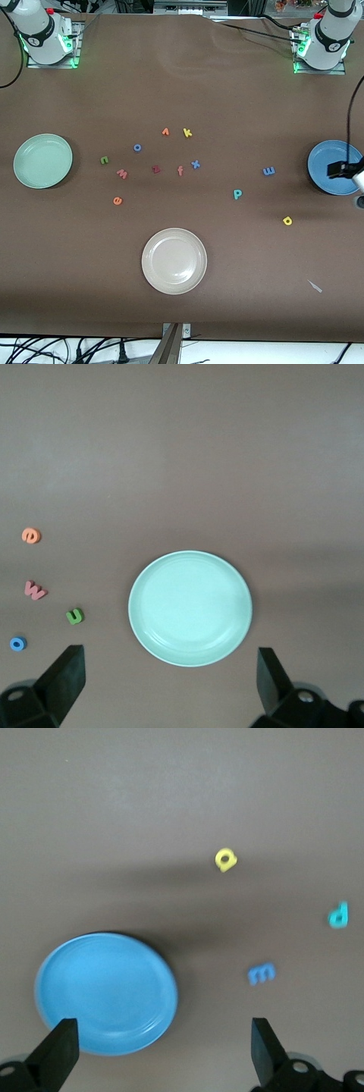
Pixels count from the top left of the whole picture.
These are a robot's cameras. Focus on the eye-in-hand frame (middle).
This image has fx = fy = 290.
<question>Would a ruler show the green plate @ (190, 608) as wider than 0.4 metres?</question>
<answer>No</answer>
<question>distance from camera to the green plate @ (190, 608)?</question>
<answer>0.496 metres</answer>
